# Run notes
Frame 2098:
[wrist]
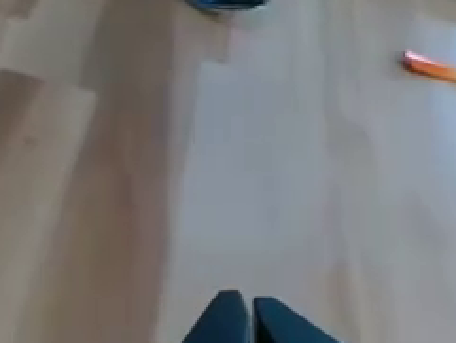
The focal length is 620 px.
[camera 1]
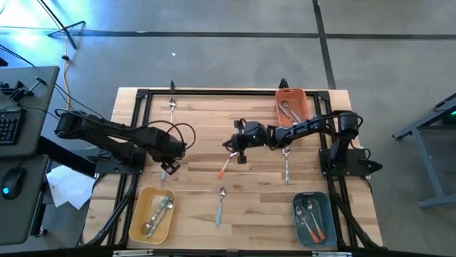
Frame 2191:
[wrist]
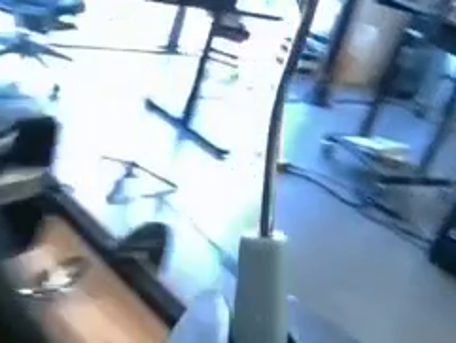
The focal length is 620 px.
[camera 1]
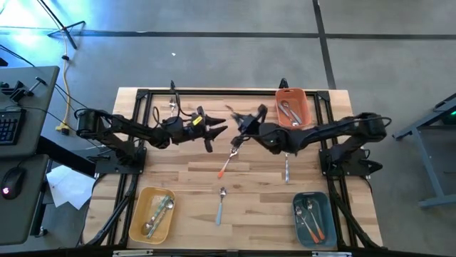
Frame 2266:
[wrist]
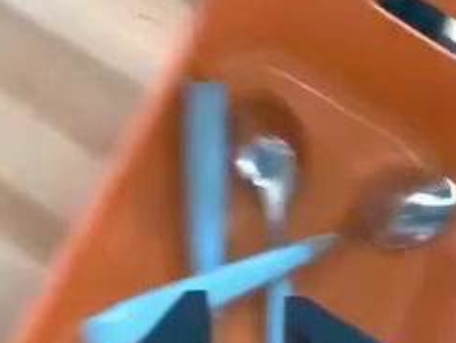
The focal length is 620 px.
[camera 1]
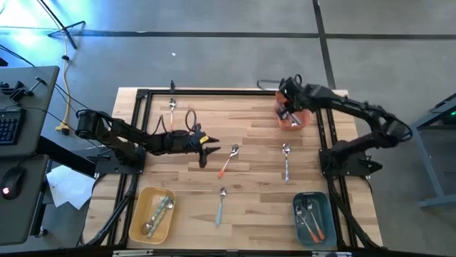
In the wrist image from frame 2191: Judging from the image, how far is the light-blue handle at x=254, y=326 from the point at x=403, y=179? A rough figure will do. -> 3.64 metres
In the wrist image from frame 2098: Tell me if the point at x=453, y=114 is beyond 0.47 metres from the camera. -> No
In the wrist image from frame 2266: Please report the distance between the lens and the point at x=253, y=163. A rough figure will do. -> 0.24 metres
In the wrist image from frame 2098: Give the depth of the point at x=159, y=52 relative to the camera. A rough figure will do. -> 0.31 metres
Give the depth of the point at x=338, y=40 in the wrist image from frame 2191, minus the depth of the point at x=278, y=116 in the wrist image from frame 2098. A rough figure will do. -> 4.51 metres
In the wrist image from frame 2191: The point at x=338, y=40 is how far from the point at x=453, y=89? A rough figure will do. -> 1.44 metres
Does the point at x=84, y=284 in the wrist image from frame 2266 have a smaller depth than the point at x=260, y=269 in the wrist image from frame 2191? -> No
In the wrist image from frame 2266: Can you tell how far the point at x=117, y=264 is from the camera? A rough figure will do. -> 0.23 metres
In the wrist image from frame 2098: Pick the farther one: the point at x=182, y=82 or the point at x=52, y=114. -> The point at x=182, y=82
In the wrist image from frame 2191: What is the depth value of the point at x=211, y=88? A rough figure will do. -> 4.35 metres
